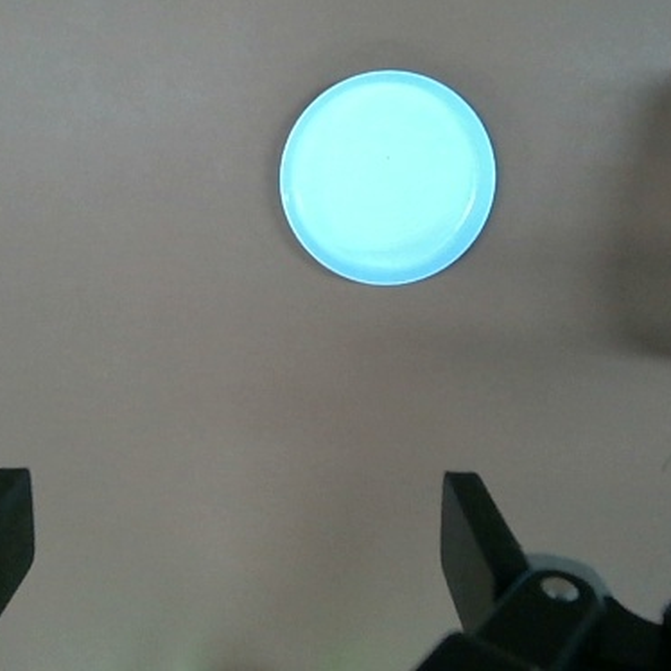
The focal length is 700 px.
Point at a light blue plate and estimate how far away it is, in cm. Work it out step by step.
Location: (388, 178)
Edge pixels: (311, 254), (463, 102)
Apparent span = √((463 - 311)² + (254 - 102)²) = 215 px
Real span ≈ 18.6 cm
Distance from the camera = focal length × real span / apparent span = 700 × 18.6 / 215 = 60.6 cm
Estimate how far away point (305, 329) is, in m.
0.646
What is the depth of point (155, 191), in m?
0.636
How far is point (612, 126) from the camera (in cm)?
60.4
